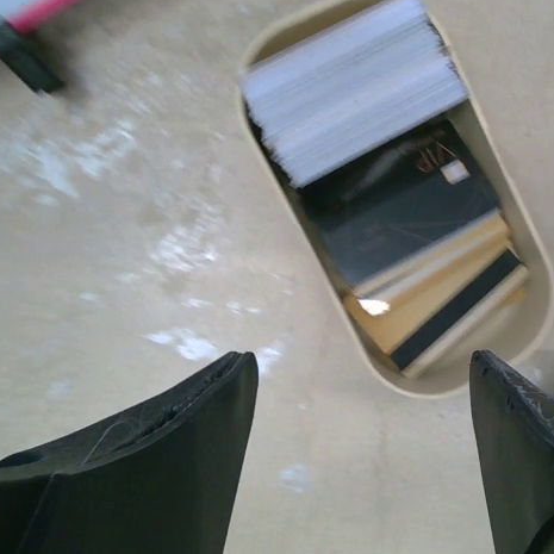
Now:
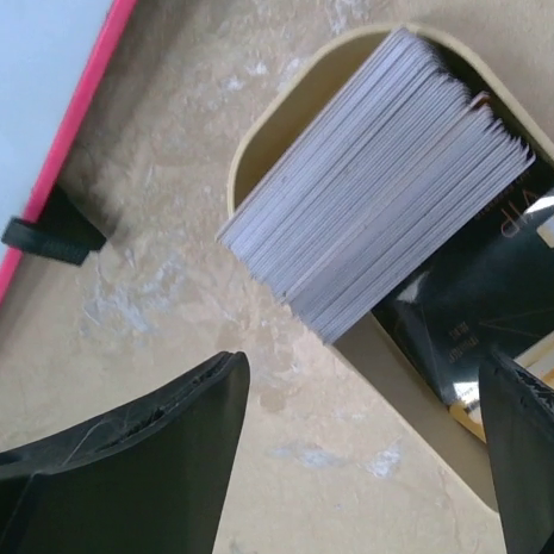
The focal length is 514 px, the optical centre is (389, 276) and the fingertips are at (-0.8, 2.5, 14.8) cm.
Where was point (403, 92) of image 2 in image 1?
[409, 28]
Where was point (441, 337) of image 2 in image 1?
[357, 232]
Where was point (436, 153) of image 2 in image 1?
[415, 70]
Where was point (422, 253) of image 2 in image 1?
[388, 130]
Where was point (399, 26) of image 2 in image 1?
out of view
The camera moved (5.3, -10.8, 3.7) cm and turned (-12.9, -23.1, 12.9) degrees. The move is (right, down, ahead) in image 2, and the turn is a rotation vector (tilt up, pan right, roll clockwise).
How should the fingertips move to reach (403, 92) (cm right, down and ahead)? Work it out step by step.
In image 1: (409, 28)
Lens distortion: small
With the camera's turn undone = (409, 28) rotated by (12.9, 23.1, -12.9) degrees = (563, -191)
Disparity in y = -191 − 92 = -283 px
Pixels from centre = -191 − 276 = -467 px
Depth = (focal length × move down − pixels from centre × move ahead) / disparity = (514 × (-10.8) − (-467) × 3.7) / (-283) = (-5551.2 − (-1727.9)) / (-283) = -3823.3 / (-283) = 13.5 cm
Right of the camera = (x − centre x) × depth / focal length = (403 − 389) × 13.5 / 514 = 0.4 cm
Down from the camera = (y − centre y) × depth / focal length = (92 − 276) × 13.5 / 514 = -4.8 cm
Offset = (right, down, depth) − fingertips = (0.4, -4.8, 13.5) − (-0.8, 2.5, 14.8) = (1.2, -7.3, -1.3) cm
Between the fingers? no
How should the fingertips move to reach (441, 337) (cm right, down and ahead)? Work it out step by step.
In image 1: (357, 232)
Lens distortion: small
With the camera's turn undone = (357, 232) rotated by (12.9, 23.1, -12.9) degrees = (549, 89)
Disparity in y = 89 − 337 = -248 px
Pixels from centre = 89 − 276 = -187 px
Depth = (focal length × move down − pixels from centre × move ahead) / disparity = (514 × (-10.8) − (-187) × 3.7) / (-248) = (-5551.2 − (-691.9)) / (-248) = -4859.3 / (-248) = 19.6 cm
Right of the camera = (x − centre x) × depth / focal length = (441 − 389) × 19.6 / 514 = 2.0 cm
Down from the camera = (y − centre y) × depth / focal length = (337 − 276) × 19.6 / 514 = 2.3 cm
Offset = (right, down, depth) − fingertips = (2.0, 2.3, 19.6) − (-0.8, 2.5, 14.8) = (2.8, -0.2, 4.8) cm
Between the fingers? no
